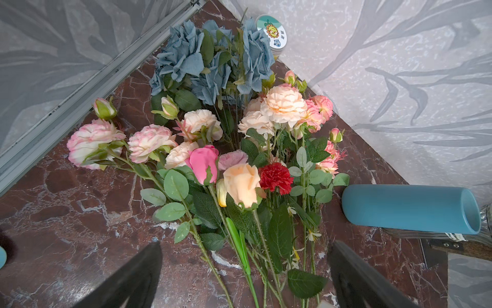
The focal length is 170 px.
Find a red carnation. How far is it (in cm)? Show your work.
Position in the image: (275, 176)
Edges: (272, 191), (280, 163)
Apparent size = sqrt((280 - 272)**2 + (191 - 163)**2) = 29 px
Physical size ~ 5.0 cm
Depth = focal length * physical size / apparent size = 170 * 5.0 / 29 = 29.3 cm
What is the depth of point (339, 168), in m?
0.496
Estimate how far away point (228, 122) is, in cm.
34.0
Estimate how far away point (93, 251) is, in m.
0.255
